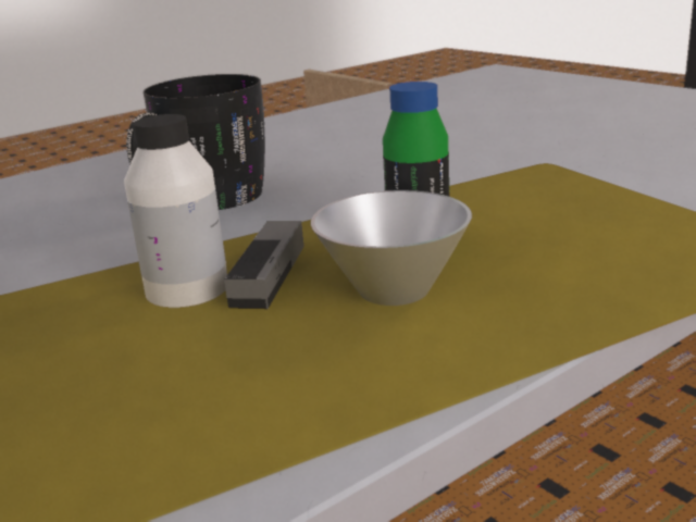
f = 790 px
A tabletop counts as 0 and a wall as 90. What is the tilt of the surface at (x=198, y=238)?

90°

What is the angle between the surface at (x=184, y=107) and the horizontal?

90°

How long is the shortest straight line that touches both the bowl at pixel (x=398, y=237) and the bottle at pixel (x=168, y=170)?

58 millimeters

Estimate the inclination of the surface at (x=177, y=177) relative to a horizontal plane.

59°

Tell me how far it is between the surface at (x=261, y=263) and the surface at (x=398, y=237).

87 millimeters

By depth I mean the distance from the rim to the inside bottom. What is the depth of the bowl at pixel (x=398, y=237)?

40 millimeters

